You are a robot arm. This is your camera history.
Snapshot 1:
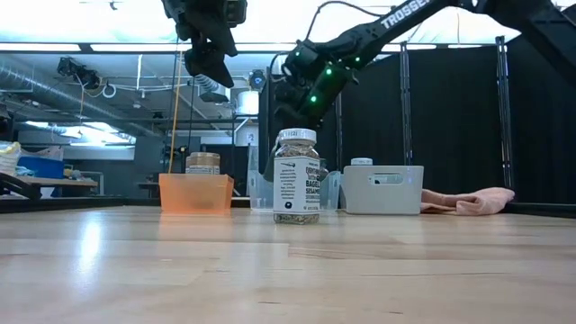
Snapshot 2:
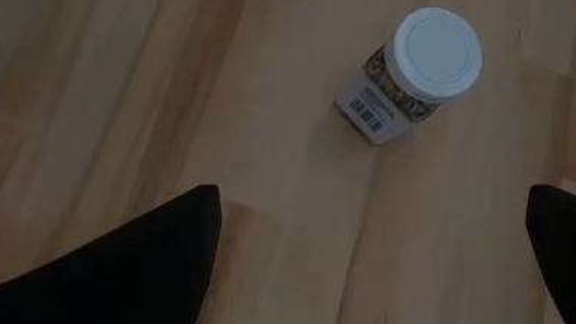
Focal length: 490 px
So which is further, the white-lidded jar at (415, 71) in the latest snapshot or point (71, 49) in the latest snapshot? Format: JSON {"value": "point (71, 49) in the latest snapshot"}
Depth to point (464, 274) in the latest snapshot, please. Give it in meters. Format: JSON {"value_m": 0.315}
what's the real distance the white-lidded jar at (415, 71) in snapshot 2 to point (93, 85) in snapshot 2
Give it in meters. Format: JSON {"value_m": 0.196}
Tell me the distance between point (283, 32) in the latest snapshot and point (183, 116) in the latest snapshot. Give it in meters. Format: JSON {"value_m": 0.087}
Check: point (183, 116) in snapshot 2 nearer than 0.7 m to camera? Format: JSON {"value": true}
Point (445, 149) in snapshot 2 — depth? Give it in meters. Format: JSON {"value_m": 0.326}
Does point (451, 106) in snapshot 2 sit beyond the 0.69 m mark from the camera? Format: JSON {"value": false}
